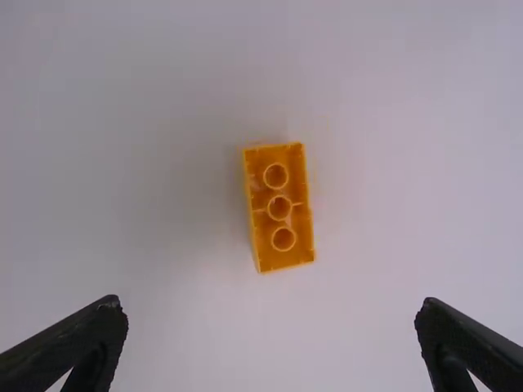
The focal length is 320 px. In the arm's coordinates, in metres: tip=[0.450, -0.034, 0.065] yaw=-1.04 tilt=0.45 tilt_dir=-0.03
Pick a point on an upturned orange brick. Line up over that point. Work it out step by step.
Upturned orange brick: at (279, 209)
Going straight down, the gripper lands at: (229, 247)
Offset right in the image ≈ 0.024 m
Offset up in the image ≈ 0.024 m
Image right, in the arm's axes = (cos(yaw), sin(yaw)) = (cos(-1.04), sin(-1.04)) = (0.506, -0.862)
Image up, in the arm's axes = (-sin(yaw), cos(yaw)) = (0.862, 0.506)
Move = offset right × image right + offset up × image up = 0.024 × (0.506, -0.862) + 0.024 × (0.862, 0.506) = (0.033, -0.009) m
Target = tip + move = (0.450, -0.034) + (0.033, -0.009) = (0.483, -0.043) m
Distance to move = √(0.033² + (-0.009)²) = 0.034 m
Lined up before moving (within 0.02 m)? 0.034 ≥ 0.02, so no
